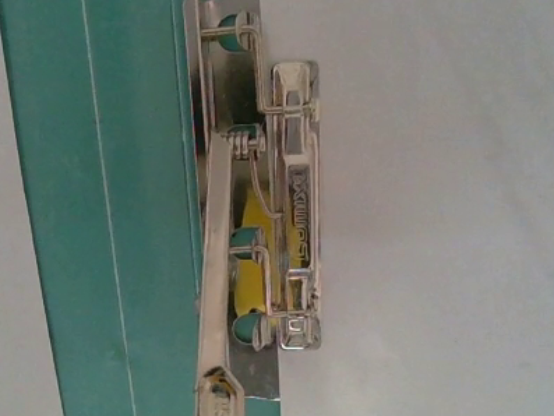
Need depth of the clip lever at pixel (216, 260) from the camera. I need it in inches. Roughly is fine.
Answer: around 4 inches
Report the depth value at the point at (370, 346). I need it in inches. Roughly is fine.
Answer: around 6 inches
the folder at pixel (119, 113) further than 2.8 inches from cam
Answer: yep
Camera-to-point at (550, 176) range? I need it in inches. Roughly is fine.
Answer: around 5 inches
Judging from the image, how far is the folder at pixel (119, 113) from the clip lever at pixel (216, 260)? I need it in inches. Roughly is fine.
Answer: around 2 inches
